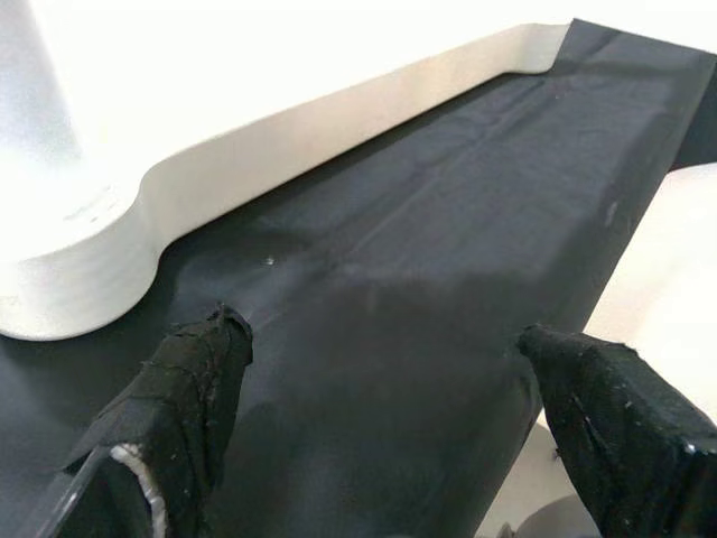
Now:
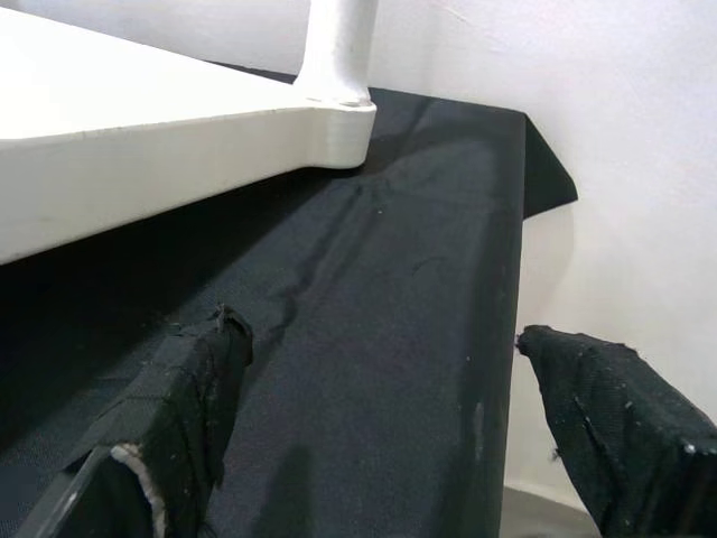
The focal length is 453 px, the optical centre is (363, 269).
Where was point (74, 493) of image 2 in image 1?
on the gripper
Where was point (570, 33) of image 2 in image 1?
out of view
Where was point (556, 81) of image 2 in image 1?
out of view
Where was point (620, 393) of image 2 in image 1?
on the gripper
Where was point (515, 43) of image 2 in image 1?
out of view
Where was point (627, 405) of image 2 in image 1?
on the gripper
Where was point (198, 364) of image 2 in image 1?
on the gripper
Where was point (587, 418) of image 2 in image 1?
on the gripper
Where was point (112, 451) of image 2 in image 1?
on the gripper
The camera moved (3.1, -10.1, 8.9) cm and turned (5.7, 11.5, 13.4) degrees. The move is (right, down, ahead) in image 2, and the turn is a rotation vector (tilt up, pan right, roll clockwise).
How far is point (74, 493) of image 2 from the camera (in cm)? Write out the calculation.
Same point in image 1: it moves with the camera, so can't triangulate
Depth ≈ 5.4 cm
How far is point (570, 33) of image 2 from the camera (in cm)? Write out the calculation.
Same point in image 1: out of view, so can't triangulate
Depth ≈ 44.0 cm
